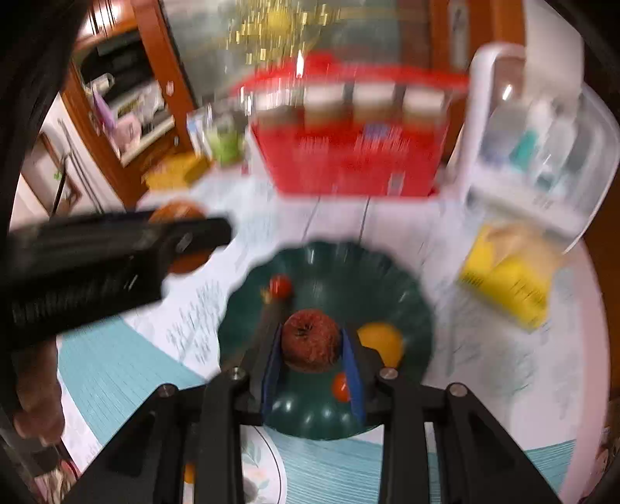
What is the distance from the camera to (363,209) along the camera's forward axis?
14.60 inches

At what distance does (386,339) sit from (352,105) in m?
0.28

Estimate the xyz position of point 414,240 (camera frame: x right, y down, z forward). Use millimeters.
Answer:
(151, -38, 320)

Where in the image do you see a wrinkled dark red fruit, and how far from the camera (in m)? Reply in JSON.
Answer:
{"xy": [310, 349], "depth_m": 0.102}

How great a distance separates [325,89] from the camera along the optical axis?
0.802 feet

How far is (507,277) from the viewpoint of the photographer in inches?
7.91

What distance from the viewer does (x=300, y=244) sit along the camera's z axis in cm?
31.4

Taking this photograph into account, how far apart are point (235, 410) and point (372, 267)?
0.25m

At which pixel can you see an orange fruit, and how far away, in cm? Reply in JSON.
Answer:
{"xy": [382, 343], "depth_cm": 19.7}

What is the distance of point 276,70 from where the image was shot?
0.803ft

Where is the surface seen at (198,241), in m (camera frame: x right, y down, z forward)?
(-0.051, -0.011, 0.099)

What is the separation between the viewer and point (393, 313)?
25.4cm

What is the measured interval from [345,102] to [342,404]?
0.35 meters

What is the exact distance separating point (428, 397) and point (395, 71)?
0.33m

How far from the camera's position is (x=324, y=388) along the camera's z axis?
0.22m

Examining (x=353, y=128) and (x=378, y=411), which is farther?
(x=353, y=128)

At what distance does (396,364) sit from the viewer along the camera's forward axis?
0.20 m

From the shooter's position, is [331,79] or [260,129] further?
[260,129]
